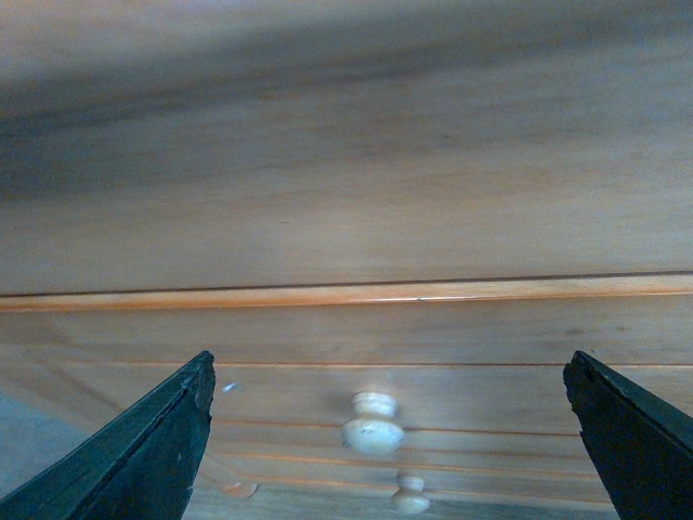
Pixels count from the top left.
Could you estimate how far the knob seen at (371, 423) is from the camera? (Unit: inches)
6.3 inches

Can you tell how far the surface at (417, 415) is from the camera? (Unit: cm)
18.3 centimetres

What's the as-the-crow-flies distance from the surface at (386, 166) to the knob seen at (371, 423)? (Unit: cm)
11.0 centimetres

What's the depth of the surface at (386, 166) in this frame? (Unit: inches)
3.2 inches

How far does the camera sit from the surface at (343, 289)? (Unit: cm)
11.9 centimetres

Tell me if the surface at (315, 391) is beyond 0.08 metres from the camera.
Yes

